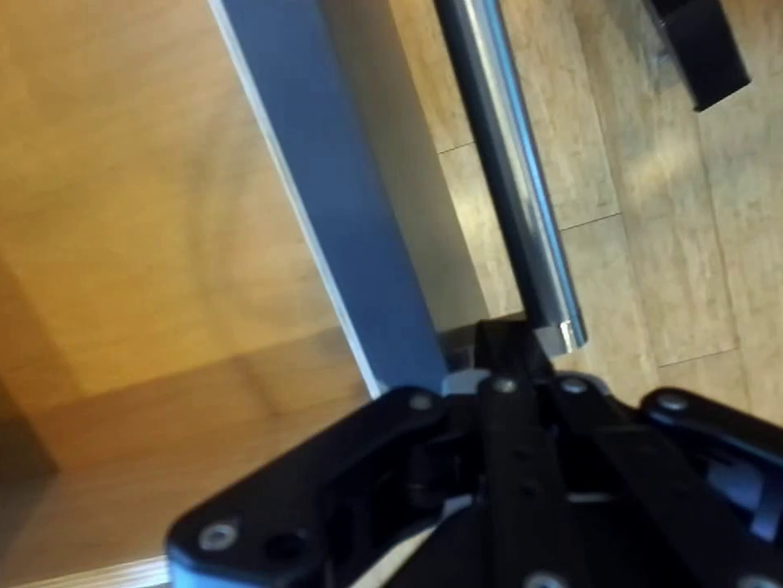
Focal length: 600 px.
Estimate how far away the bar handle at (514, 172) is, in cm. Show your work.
Real size: about 1.4 cm
Edge pixels: (487, 180), (541, 166)
Apparent size = sqrt((541 - 487)^2 + (180 - 166)^2) = 56 px
Distance = focal length * real size / apparent size = 600 * 1.4 / 56 = 15.0 cm
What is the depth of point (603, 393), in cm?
12.8
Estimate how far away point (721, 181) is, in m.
0.928
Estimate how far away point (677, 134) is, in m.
0.912
